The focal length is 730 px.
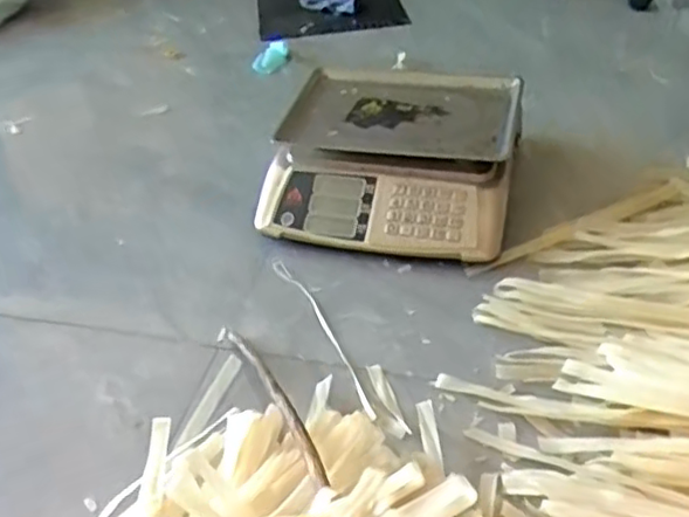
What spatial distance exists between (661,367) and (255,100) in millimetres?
959

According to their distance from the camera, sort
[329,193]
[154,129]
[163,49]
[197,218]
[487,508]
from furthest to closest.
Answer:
[163,49], [154,129], [197,218], [329,193], [487,508]

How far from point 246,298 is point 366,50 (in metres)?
0.829

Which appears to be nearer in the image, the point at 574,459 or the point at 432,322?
the point at 574,459

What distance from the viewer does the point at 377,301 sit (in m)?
0.956

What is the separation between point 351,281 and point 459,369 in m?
0.216

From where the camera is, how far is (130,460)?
0.814 metres

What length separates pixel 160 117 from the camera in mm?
1406

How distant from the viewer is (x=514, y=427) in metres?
0.772

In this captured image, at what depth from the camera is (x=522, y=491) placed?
0.709 m

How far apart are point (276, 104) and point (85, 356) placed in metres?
0.747

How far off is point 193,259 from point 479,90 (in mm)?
514

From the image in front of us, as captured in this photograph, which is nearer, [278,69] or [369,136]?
[369,136]

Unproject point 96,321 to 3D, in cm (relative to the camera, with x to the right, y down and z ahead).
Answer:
(-32.6, 8.2, 96.6)

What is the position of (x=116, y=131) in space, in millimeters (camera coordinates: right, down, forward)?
(-426, -237, 1370)

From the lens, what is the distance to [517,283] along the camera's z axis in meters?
0.936

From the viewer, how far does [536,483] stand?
712 millimetres

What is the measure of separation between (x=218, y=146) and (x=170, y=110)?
0.138 metres

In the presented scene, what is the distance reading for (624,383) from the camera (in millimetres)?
776

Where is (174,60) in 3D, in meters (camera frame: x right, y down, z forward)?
(-0.354, -0.414, 1.533)

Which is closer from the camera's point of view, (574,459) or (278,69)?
(574,459)

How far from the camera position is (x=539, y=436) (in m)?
0.760

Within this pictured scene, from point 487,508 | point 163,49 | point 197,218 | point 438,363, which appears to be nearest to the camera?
point 487,508
